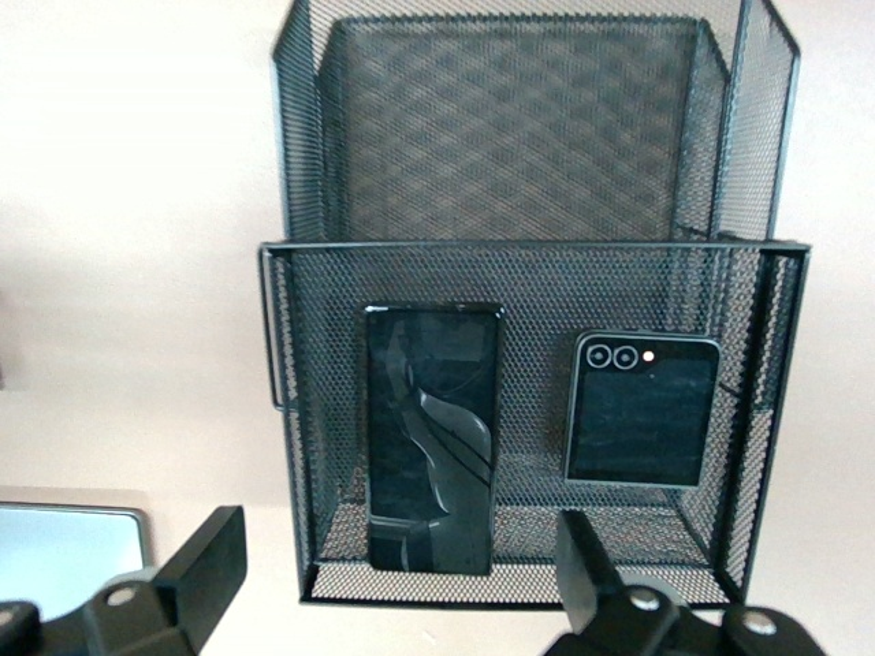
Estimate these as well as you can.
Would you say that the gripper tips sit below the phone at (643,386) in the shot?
yes
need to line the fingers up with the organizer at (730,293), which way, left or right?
right
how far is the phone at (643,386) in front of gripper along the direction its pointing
approximately 4.2 in
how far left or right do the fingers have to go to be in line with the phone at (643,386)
right by 4.5 in
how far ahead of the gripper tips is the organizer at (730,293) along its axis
approximately 5.5 in
